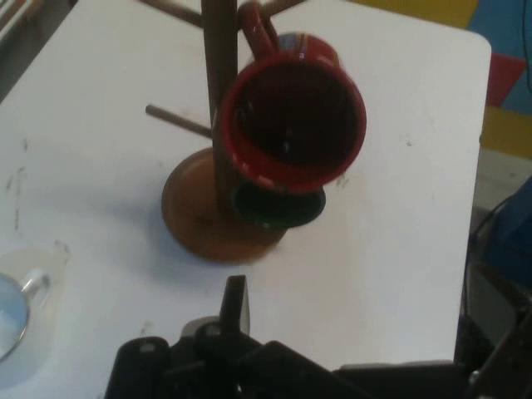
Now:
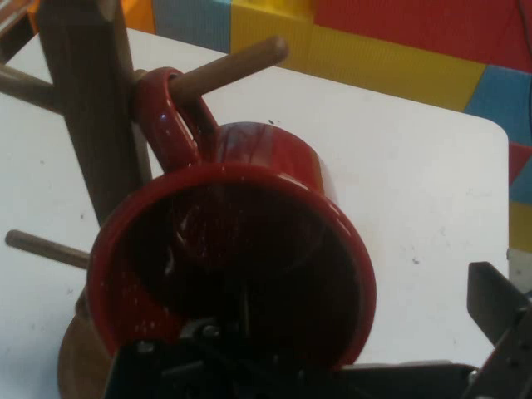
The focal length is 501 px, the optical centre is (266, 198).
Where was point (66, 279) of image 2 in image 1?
[156, 156]
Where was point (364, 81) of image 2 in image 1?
[377, 1]
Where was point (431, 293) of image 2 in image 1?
[418, 166]
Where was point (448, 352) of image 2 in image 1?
[427, 204]
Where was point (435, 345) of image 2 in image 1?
[418, 200]
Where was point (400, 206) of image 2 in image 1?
[399, 104]
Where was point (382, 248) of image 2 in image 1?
[384, 135]
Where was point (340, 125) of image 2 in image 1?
[354, 41]
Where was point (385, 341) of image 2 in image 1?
[382, 197]
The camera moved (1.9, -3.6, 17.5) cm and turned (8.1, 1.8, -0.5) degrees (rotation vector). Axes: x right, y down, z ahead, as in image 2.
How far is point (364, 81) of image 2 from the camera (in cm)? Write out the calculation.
In image 1: (377, 1)
Lens distortion: small
Without the rotation = (377, 1) rotated by (-8.1, -1.8, 0.5) degrees = (357, 81)
Shift in x = 357 − 364 = -7 px, too small to triangulate
Depth ≈ 93.6 cm
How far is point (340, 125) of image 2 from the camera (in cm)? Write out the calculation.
In image 1: (354, 41)
Lens distortion: small
Without the rotation = (354, 41) rotated by (-8.1, -1.8, 0.5) degrees = (336, 117)
Shift in y = 117 − 125 = -8 px, too small to triangulate
Depth ≈ 59.6 cm
